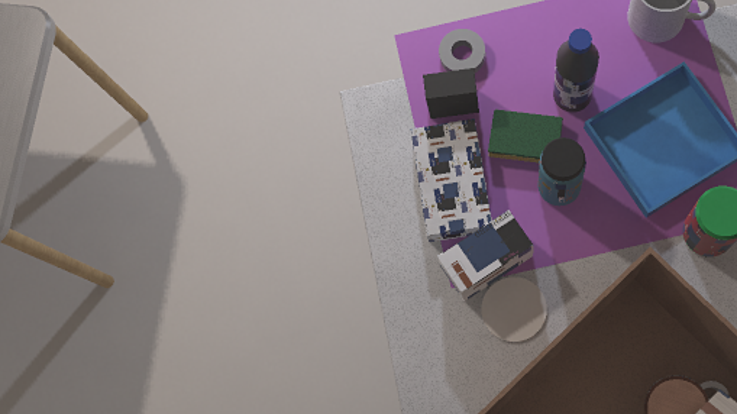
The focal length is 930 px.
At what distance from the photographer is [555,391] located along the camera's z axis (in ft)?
4.150

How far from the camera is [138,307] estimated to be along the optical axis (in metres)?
2.051

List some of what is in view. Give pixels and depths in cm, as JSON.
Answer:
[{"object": "box", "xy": [451, 180], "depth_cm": 133.3}, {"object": "can", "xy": [674, 404], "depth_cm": 118.7}]

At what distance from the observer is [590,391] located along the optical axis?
125.7 centimetres

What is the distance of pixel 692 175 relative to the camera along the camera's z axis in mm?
1316

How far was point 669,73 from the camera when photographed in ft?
4.392

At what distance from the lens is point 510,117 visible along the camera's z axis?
1359 millimetres

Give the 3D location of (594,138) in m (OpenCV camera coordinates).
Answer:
(0.328, -0.101, 1.339)

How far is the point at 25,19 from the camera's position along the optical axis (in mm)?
1741

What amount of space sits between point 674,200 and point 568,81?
234mm

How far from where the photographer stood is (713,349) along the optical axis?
4.004 ft

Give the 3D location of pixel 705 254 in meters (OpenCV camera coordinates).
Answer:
(0.472, 0.065, 1.267)

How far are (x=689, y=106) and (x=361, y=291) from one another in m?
0.868

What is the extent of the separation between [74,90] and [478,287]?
1.287 m
